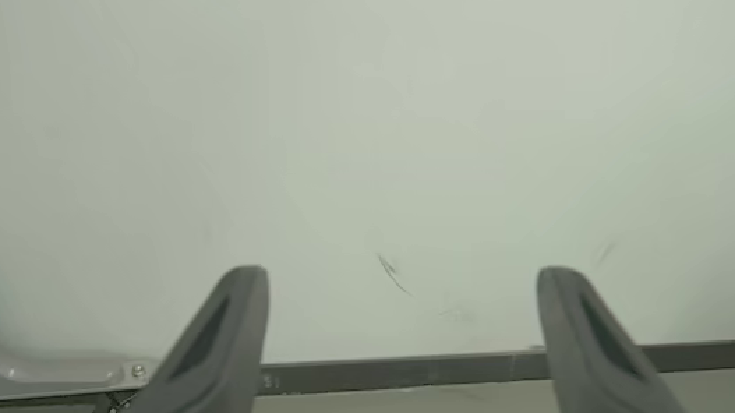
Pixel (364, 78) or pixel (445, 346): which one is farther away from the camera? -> The more distant is pixel (445, 346).
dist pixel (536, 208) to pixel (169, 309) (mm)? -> approx 453 mm
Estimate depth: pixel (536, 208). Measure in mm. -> It's 781 mm away.
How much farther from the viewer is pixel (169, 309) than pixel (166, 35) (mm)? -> Approximately 129 mm.
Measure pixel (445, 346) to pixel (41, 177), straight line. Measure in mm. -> My estimate is 512 mm.
